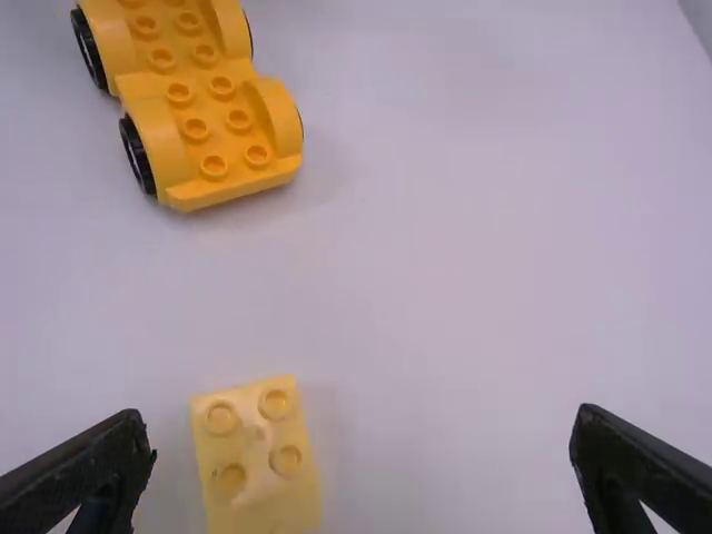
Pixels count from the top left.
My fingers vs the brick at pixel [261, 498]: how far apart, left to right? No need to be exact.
left: 27 mm
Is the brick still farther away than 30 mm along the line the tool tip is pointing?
no
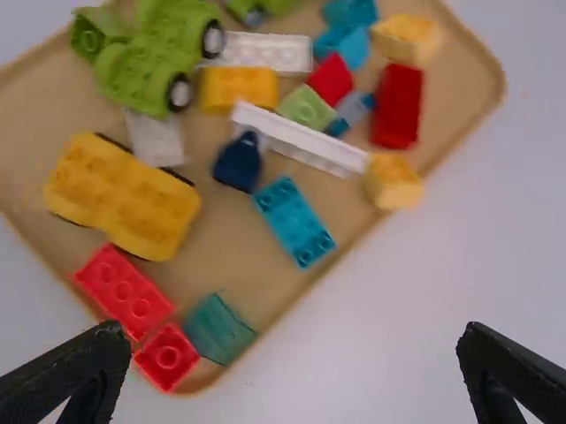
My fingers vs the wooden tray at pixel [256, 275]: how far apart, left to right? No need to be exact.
left: 25 mm
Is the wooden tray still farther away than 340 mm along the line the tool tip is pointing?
no
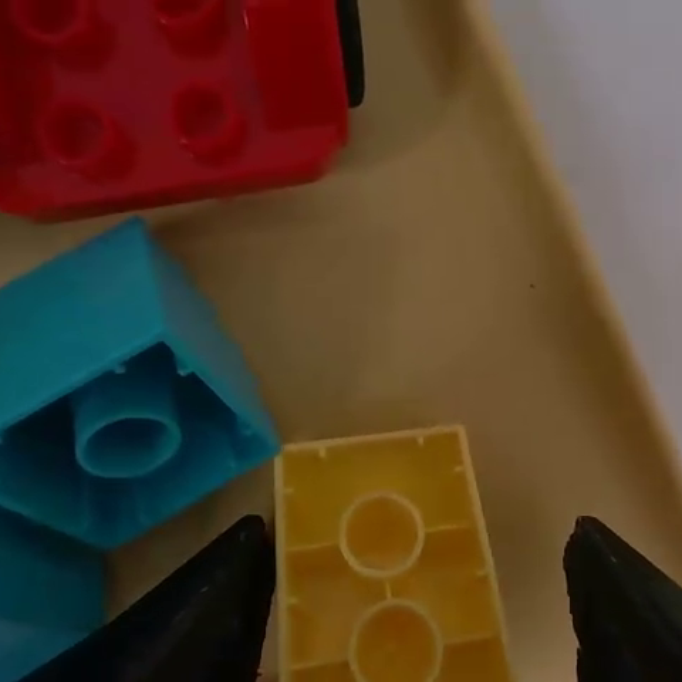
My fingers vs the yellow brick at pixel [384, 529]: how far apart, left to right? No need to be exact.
left: 5 mm
